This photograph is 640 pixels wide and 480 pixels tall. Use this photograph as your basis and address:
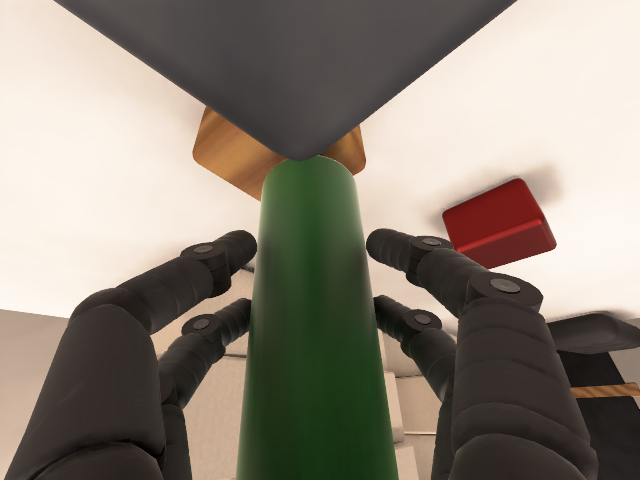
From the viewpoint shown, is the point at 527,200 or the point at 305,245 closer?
the point at 305,245

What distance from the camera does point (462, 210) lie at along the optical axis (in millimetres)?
320

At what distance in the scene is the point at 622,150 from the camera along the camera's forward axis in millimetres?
270

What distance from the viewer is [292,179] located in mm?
141

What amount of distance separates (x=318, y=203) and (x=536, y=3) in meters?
0.185

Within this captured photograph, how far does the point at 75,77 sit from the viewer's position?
19.1 centimetres

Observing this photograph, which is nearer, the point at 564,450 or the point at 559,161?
the point at 564,450

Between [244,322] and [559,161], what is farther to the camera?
[559,161]

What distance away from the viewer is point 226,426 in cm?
32.3

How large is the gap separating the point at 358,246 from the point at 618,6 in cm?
22.4

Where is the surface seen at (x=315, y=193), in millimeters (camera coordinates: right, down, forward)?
(-2, -23, 135)

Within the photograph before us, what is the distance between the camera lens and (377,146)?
253 mm

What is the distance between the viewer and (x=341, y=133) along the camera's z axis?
0.211ft

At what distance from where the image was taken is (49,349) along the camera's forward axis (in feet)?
7.082

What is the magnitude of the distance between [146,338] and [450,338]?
106 mm

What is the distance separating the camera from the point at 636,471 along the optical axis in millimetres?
985

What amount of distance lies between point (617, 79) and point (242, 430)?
335 millimetres

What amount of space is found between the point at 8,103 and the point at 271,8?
0.933 feet

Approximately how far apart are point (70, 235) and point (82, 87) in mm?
242

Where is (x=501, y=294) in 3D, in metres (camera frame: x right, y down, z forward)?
(0.048, 0.014, 0.072)

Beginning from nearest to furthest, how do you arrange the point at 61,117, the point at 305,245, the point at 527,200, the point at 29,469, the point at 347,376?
the point at 29,469 → the point at 347,376 → the point at 305,245 → the point at 61,117 → the point at 527,200

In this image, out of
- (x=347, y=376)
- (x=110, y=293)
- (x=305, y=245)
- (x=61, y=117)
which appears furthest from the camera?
(x=61, y=117)

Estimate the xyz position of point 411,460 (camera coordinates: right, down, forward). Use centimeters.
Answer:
(17.4, 41.9, 52.4)
